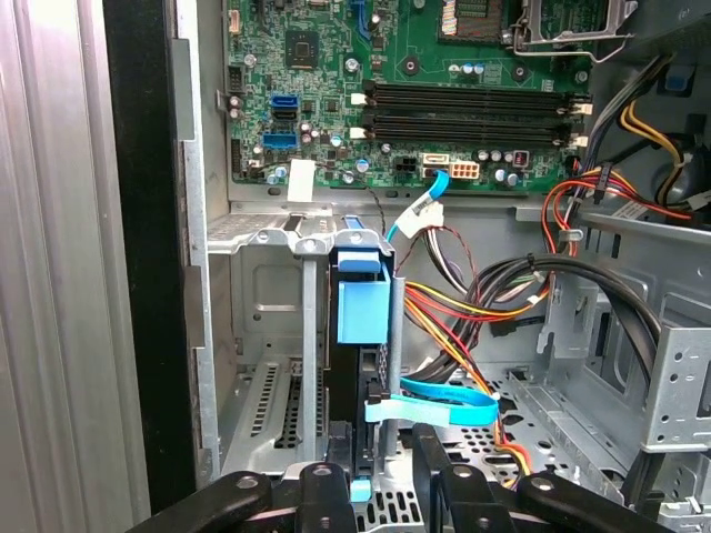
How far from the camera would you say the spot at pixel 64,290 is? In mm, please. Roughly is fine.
330 millimeters

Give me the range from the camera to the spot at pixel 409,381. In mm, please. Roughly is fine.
244 millimeters

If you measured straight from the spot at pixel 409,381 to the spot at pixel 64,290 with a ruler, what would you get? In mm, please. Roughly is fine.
269 millimeters

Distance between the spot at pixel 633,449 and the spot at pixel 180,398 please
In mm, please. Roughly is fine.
249 millimeters

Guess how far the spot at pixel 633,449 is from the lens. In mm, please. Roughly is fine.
252 millimeters

